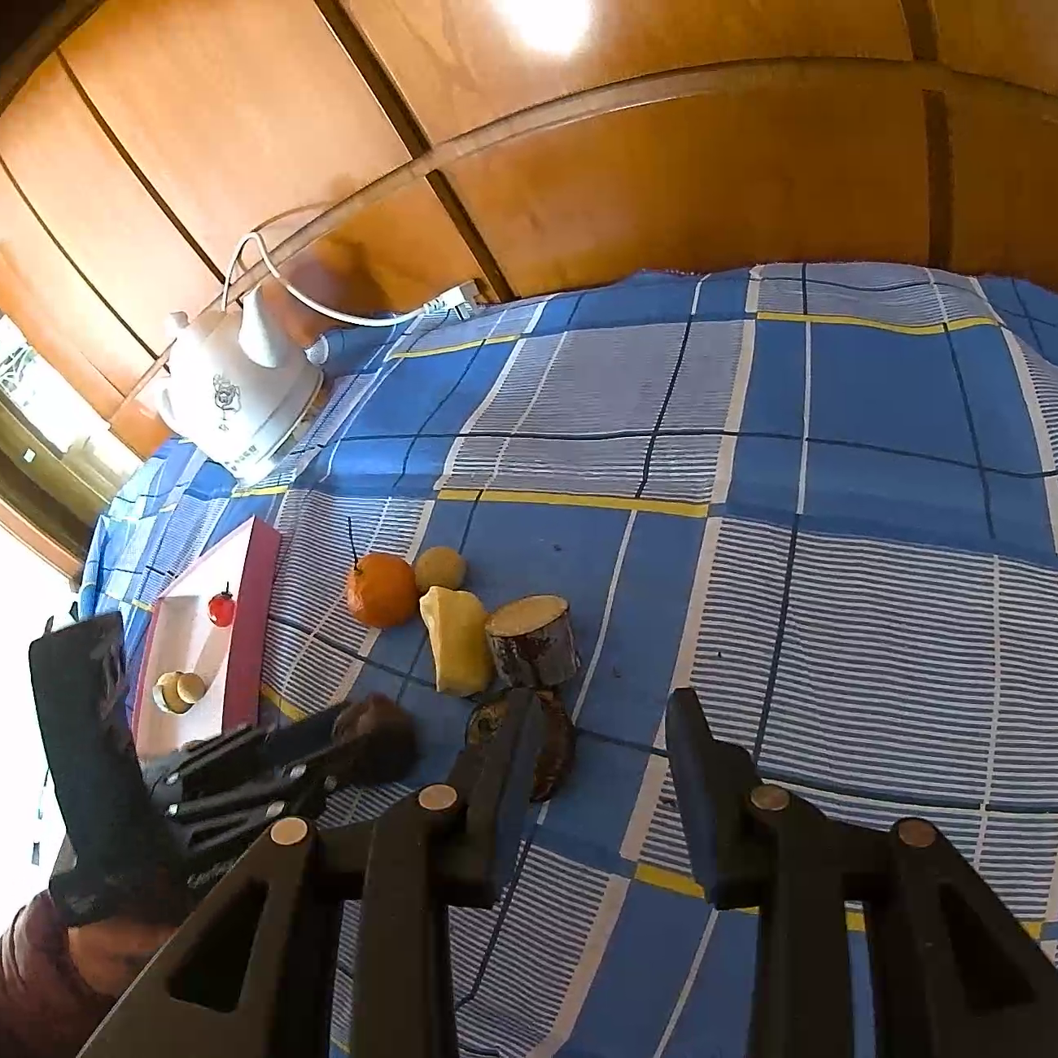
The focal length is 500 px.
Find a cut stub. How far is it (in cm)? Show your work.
Position in the image: (529, 633)
Opposite edges: (490, 651), (572, 635)
Span in the image = √((572 − 490)² + (651 − 635)²) = 84 px
Actual span ≈ 3.3 cm
Distance from the camera = focal length × actual span ÷ span in the image = 500 × 3.3 ÷ 84 = 19.6 cm
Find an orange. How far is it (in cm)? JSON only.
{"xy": [379, 582], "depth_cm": 23.7}
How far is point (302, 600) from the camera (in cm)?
27.9
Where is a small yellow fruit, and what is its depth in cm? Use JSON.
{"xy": [439, 567], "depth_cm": 24.3}
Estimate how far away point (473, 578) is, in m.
0.255
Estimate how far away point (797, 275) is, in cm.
29.0
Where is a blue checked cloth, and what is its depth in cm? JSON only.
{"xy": [936, 534], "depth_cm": 18.2}
